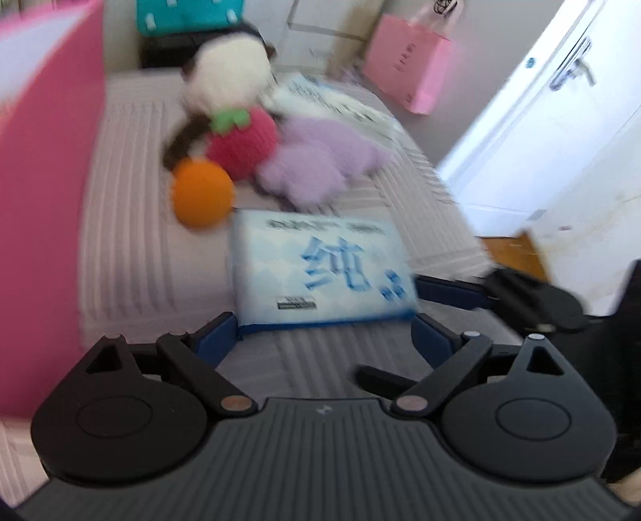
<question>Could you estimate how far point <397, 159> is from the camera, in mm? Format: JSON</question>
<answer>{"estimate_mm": 304}</answer>
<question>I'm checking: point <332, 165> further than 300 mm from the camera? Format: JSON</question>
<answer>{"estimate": false}</answer>
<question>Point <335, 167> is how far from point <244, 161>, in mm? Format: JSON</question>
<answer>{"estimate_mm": 66}</answer>
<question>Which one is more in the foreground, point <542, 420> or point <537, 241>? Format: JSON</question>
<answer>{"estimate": "point <542, 420>"}</answer>
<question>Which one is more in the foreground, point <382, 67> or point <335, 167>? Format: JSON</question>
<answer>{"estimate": "point <335, 167>"}</answer>
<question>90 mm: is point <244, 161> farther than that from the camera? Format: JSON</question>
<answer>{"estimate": true}</answer>
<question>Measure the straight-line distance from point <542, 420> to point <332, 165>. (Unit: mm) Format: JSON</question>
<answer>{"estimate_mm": 194}</answer>
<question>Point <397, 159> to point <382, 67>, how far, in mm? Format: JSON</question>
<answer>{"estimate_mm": 756}</answer>
